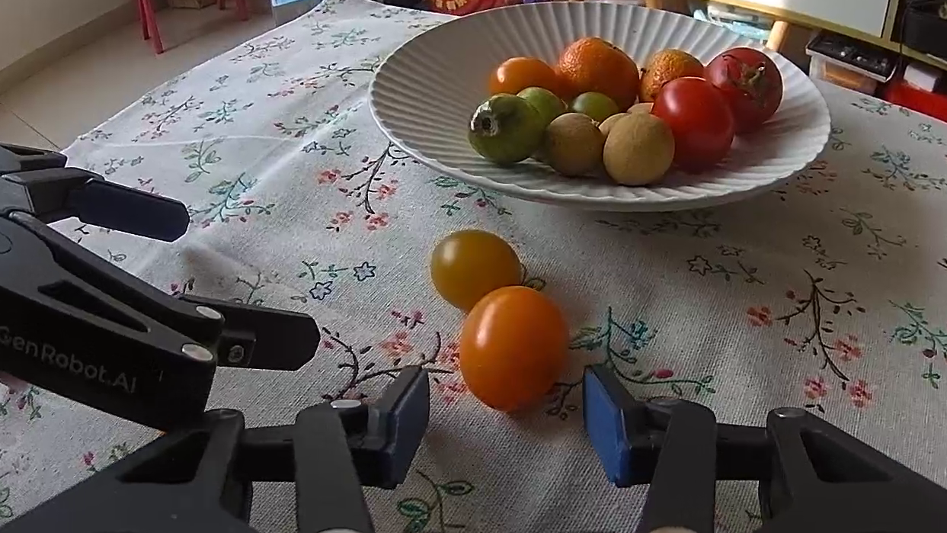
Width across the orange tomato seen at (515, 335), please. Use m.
0.031
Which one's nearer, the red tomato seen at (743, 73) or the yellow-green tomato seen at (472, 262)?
yellow-green tomato
